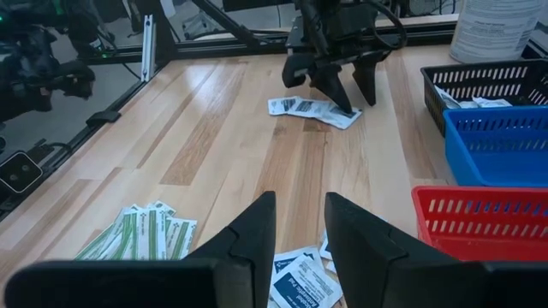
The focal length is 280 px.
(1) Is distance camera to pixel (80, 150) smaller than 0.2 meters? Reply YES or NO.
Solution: NO.
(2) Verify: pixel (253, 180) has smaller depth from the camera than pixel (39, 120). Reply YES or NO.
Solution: YES.
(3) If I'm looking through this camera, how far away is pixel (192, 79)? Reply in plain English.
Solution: Somewhere near 0.597 meters.
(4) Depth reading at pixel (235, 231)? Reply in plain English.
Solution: Approximately 0.072 meters.
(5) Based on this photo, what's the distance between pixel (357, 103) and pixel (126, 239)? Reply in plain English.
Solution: 0.363 meters
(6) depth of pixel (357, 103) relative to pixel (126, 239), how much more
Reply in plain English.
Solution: 0.148 meters, approximately.
